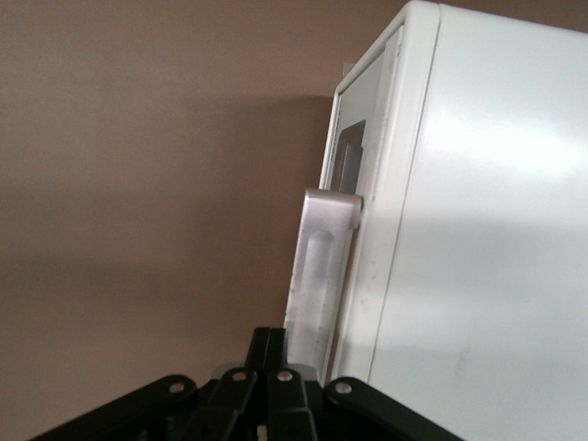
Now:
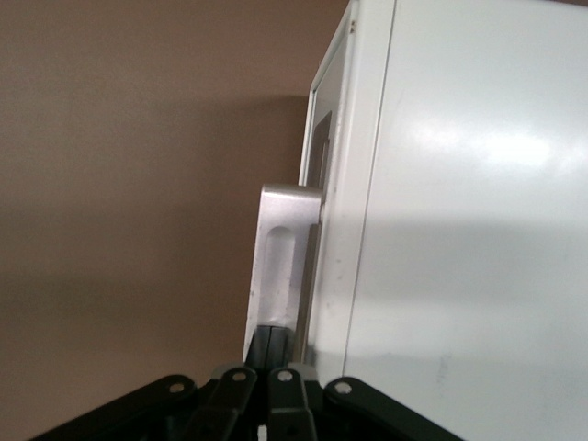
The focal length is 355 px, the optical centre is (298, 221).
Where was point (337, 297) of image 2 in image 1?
[370, 295]
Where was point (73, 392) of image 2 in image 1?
[97, 371]
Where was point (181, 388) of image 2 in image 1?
on the gripper
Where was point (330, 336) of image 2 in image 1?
[361, 330]
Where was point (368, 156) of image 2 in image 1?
[406, 169]
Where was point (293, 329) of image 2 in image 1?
[326, 321]
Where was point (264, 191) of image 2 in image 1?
[307, 196]
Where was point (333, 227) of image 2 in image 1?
[370, 231]
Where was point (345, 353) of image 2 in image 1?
[375, 346]
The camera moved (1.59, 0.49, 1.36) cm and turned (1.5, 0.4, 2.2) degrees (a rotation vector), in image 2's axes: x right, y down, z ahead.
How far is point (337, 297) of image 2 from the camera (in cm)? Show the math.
Match in image 1: (370, 295)
Lens distortion: small
With the camera's turn undone = (370, 295) rotated by (-1.5, -0.4, -2.2) degrees = (371, 302)
Disparity in x = 371 - 337 = 34 px
Pixels from centre = 371 - 298 = 73 px
Depth = (focal length * move right - pixels from centre * move ahead) / disparity = (355 * 1.59 - 73 * 1.36) / 34 = (564.45 - 99.28) / 34 = 465.17 / 34 = 13.7 cm
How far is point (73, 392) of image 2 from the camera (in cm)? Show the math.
Match in image 1: (97, 371)
Lens distortion: small
With the camera's turn undone = (97, 371) rotated by (-1.5, -0.4, -2.2) degrees = (97, 391)
Disparity in x = 97 - 73 = 24 px
Pixels from centre = 97 - 298 = -201 px
Depth = (focal length * move right - pixels from centre * move ahead) / disparity = (355 * 1.59 - (-201) * 1.36) / 24 = (564.45 - (-273.36)) / 24 = 837.81 / 24 = 34.9 cm
